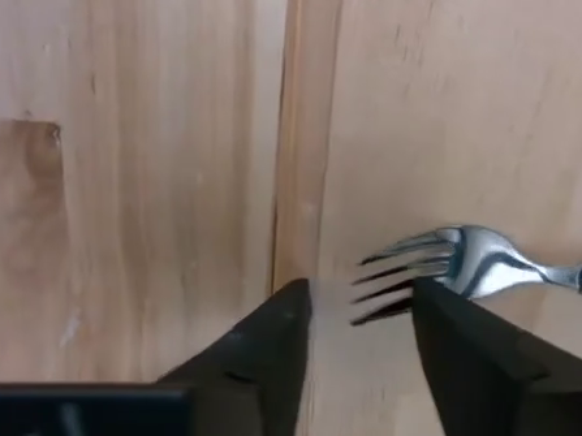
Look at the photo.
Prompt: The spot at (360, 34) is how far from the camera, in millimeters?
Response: 93 millimeters

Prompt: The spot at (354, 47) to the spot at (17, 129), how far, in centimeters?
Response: 7.1 centimeters

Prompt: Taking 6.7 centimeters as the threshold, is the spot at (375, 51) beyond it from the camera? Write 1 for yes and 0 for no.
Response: 1

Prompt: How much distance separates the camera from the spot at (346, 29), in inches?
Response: 3.6 inches

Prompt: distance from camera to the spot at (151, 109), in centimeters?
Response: 9.0 centimeters

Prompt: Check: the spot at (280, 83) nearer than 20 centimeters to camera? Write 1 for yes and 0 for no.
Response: 1

